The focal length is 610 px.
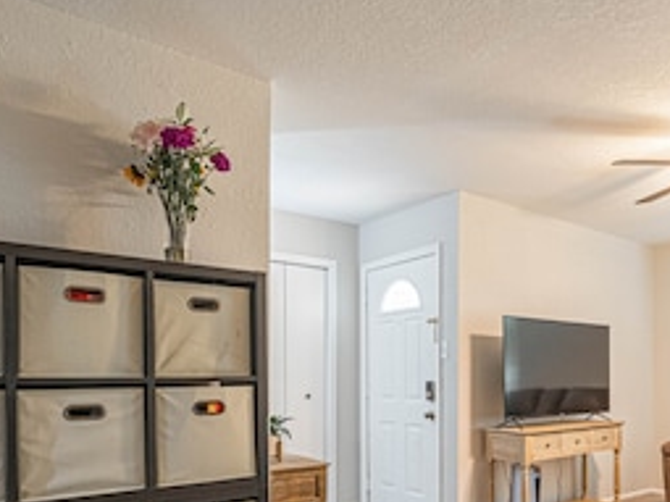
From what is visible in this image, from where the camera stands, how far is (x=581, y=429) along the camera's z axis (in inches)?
154

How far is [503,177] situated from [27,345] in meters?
2.86

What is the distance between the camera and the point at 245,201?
9.05 ft

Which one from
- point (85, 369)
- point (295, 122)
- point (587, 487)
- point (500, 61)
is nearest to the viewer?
point (85, 369)

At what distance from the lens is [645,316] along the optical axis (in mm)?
5276

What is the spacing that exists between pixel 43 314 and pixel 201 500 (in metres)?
0.74

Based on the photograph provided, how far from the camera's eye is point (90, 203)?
2.48m

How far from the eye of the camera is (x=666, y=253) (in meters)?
5.35

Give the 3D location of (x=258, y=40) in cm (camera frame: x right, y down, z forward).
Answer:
(-22, -73, 257)

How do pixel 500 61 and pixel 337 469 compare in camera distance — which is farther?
pixel 337 469

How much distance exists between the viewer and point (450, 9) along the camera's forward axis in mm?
2246

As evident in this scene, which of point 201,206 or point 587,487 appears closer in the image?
point 201,206

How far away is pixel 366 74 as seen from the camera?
9.03 feet

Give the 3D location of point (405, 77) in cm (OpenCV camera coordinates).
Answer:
(35, -69, 275)

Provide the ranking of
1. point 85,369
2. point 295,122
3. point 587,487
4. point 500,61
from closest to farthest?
point 85,369, point 500,61, point 295,122, point 587,487

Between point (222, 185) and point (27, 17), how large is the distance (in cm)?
77

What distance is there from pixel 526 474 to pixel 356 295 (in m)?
2.10

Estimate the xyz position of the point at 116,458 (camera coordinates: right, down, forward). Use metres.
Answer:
(-0.64, 0.66, 1.97)

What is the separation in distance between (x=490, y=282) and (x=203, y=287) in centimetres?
255

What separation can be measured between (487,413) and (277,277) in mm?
1859

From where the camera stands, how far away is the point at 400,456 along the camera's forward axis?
14.5 ft

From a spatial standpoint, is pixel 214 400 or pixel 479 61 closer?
pixel 214 400

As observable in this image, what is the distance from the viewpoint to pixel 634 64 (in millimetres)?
2449
